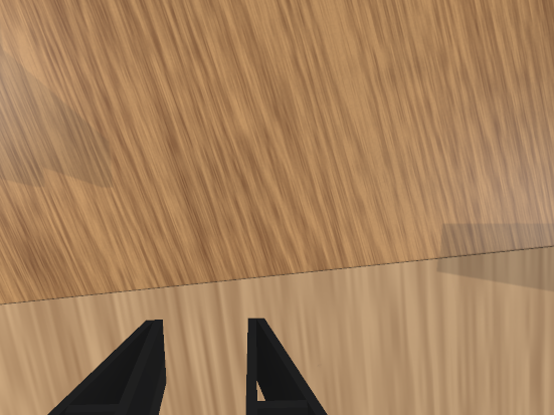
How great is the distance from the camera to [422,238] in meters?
0.18

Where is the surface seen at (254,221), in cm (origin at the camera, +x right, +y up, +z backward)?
(-0.7, -0.5, -17.8)

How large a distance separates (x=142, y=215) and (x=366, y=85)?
8.5cm

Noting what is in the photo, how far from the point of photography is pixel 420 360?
192 mm

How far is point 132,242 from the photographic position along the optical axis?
0.590ft

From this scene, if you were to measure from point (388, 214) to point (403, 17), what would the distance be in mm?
63

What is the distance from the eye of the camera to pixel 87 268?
0.598 ft

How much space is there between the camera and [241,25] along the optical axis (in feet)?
0.53

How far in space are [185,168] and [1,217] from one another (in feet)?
0.21

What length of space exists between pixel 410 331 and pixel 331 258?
0.04 meters

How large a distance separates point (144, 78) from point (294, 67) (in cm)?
4.7

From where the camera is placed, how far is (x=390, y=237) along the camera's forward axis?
180 mm

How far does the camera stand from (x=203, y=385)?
194 millimetres

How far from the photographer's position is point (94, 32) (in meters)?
0.16

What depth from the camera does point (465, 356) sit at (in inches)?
7.55

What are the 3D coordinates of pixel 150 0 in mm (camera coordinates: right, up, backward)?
(-39, 63, -158)

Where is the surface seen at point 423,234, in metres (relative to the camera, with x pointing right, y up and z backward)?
(0.050, -0.009, -0.180)
